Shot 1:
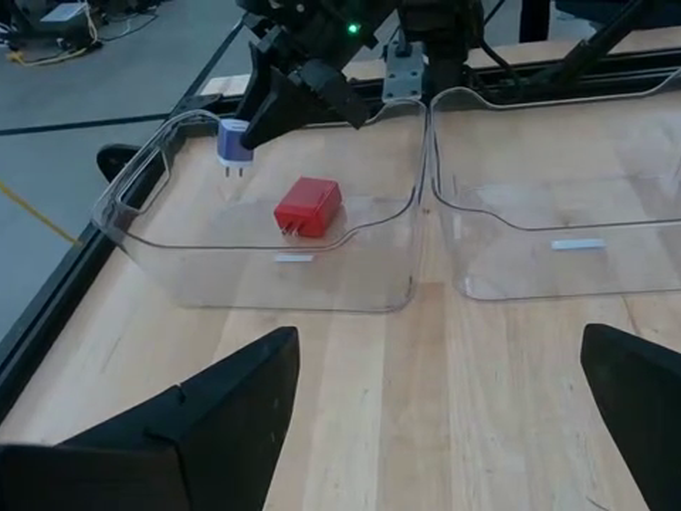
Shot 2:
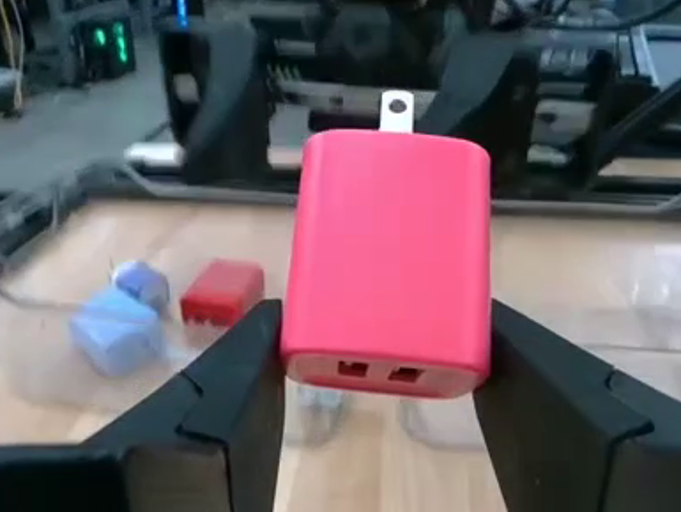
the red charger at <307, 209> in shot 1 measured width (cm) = 6.4
